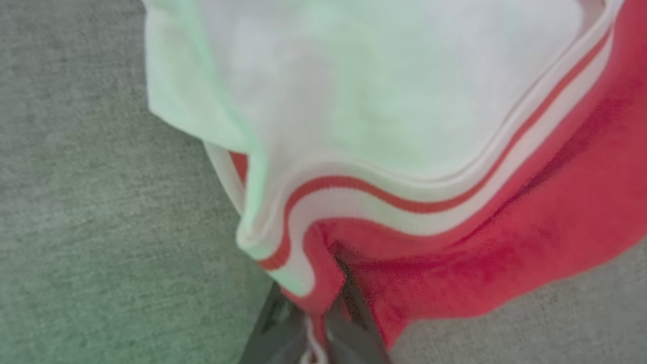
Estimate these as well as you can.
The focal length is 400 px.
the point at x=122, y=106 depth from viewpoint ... 0.086 m
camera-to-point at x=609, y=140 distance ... 0.103 m
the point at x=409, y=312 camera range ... 0.091 m
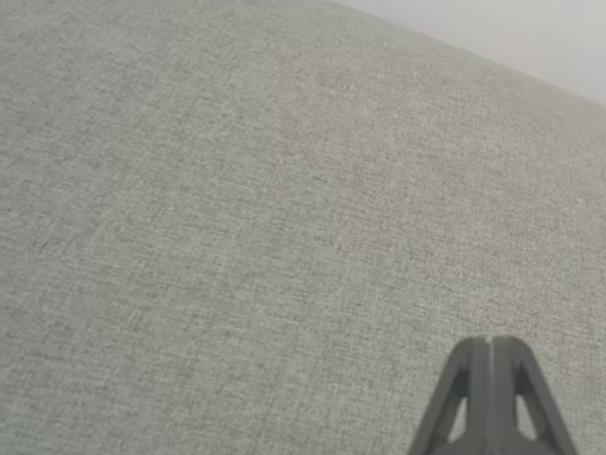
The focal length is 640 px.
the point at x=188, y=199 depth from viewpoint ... 0.254 m
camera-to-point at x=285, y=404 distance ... 0.198 m
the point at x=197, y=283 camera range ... 0.226 m
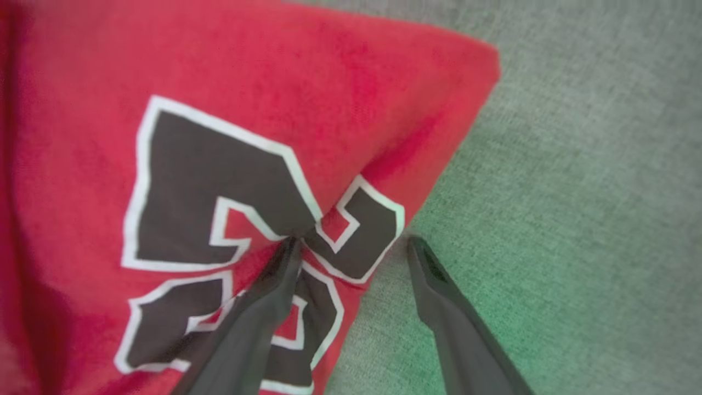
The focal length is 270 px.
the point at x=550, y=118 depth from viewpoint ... 0.075 m
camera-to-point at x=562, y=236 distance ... 0.081 m
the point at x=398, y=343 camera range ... 0.094 m
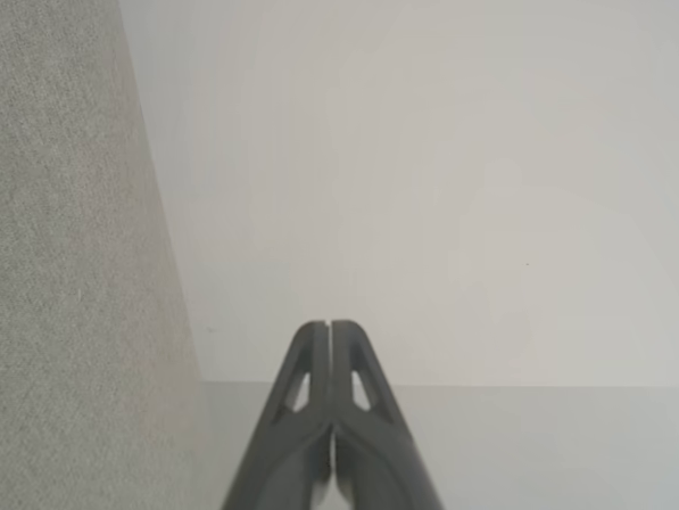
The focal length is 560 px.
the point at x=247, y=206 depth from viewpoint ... 0.611 m
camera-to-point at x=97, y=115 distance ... 0.278 m
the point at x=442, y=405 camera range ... 0.777 m
